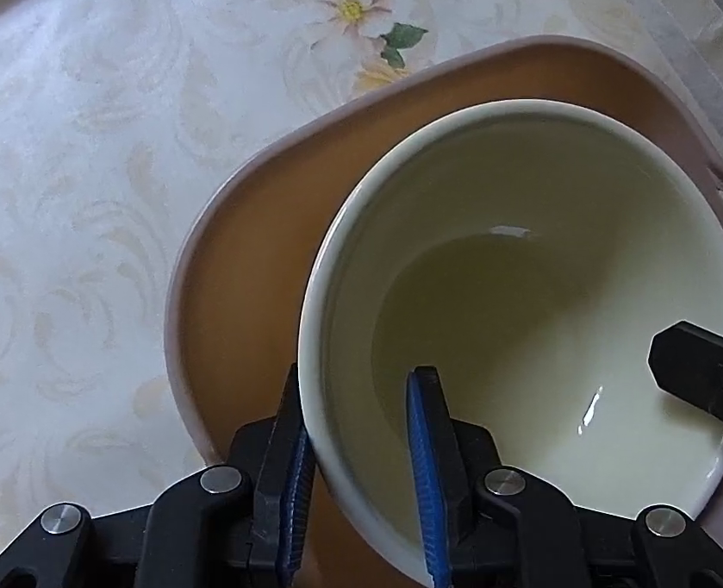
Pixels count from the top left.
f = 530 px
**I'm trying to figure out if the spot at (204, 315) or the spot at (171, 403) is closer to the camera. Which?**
spot at (204, 315)

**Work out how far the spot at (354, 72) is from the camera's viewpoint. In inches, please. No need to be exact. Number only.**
7

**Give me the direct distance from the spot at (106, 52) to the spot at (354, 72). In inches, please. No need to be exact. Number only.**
4

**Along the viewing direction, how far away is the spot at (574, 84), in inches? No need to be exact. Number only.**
5

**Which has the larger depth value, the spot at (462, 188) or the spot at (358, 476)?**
spot at (462, 188)

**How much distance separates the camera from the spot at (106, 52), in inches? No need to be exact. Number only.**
6

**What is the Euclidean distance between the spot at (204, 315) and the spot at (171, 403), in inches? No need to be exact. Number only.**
3

